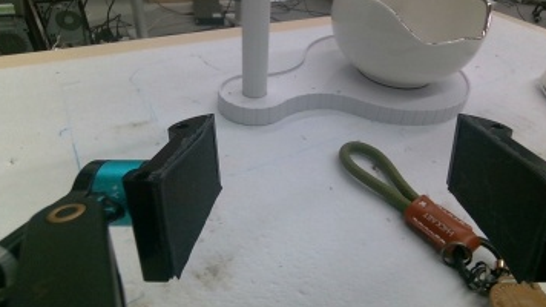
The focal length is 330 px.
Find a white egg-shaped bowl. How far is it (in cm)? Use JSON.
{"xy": [390, 43], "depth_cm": 25.6}
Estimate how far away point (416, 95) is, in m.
0.30
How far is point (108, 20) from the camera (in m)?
1.73
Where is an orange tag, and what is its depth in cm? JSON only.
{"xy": [447, 231], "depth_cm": 18.1}
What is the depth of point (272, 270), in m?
0.16
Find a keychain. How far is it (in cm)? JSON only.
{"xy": [519, 298], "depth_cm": 15.7}
